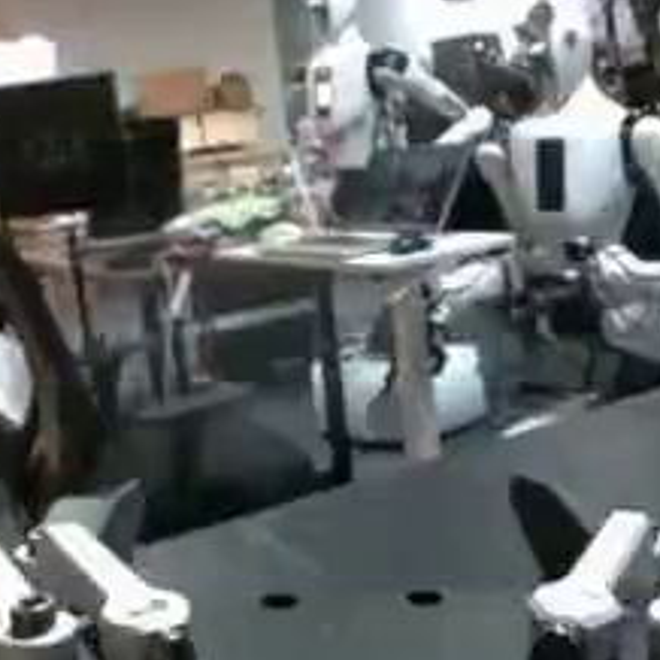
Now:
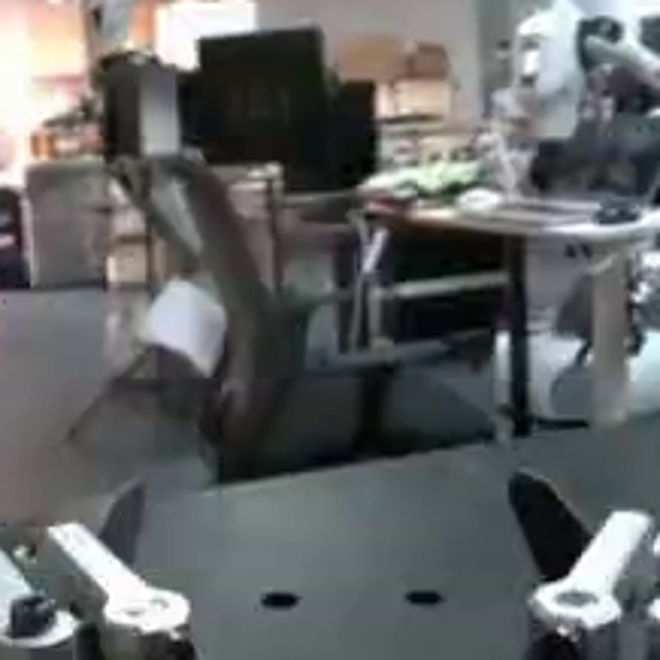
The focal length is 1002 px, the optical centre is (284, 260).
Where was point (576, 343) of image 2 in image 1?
[386, 365]
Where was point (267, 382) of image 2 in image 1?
[77, 438]
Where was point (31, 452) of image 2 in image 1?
out of view
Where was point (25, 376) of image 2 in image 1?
out of view
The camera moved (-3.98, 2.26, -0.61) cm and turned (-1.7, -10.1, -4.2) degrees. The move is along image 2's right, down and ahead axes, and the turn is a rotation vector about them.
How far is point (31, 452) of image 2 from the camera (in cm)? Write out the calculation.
In image 1: out of view, so can't triangulate
Estimated depth ≈ 347.1 cm
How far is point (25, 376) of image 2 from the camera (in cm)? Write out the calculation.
In image 1: out of view, so can't triangulate
Estimated depth ≈ 445.9 cm
